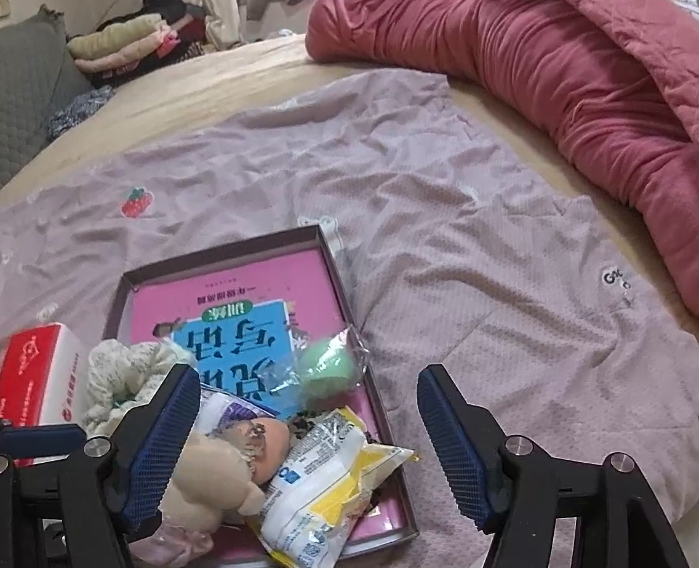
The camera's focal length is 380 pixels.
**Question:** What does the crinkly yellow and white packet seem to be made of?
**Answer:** It seems to be made of thin, shiny plastic film.

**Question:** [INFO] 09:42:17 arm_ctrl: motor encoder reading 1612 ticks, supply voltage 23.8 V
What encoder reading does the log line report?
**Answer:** The log line reports an encoder reading of 1612 ticks.

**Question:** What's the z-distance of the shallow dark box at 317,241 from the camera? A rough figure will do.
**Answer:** 16 inches.

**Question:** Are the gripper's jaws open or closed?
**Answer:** Open

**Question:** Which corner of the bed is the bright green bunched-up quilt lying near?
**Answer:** The quilt is pinkish red, at the upper right

